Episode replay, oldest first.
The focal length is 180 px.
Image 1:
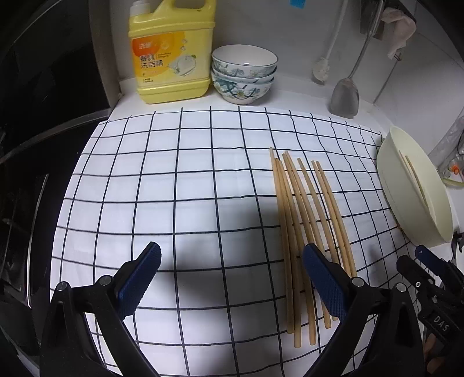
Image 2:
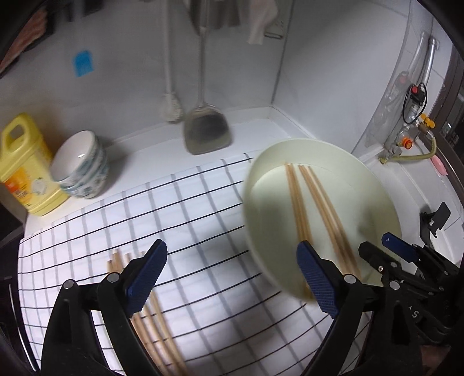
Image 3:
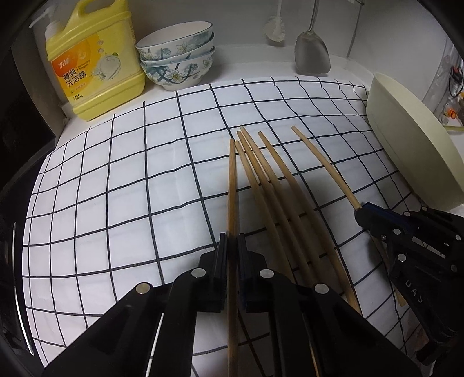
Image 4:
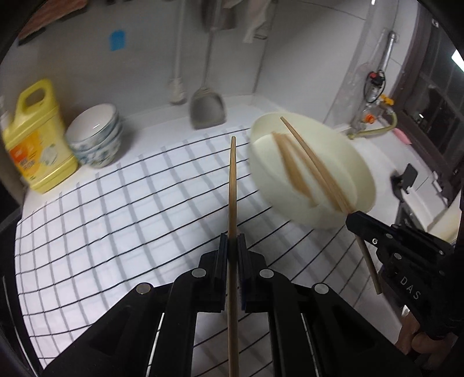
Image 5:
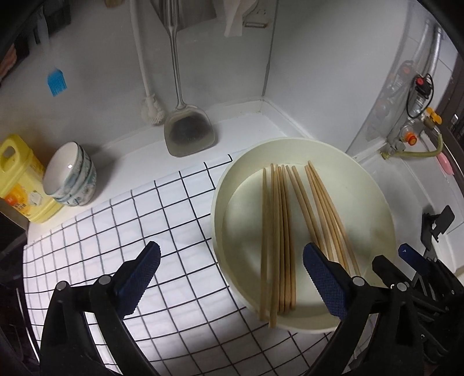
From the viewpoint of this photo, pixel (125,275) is 7 cm away.
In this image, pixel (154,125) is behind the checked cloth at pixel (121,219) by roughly 8 cm.
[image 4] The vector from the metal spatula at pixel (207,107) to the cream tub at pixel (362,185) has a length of 40 cm.
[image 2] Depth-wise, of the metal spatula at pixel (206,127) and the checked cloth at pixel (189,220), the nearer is the checked cloth.
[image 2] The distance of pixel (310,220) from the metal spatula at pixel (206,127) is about 25 cm.
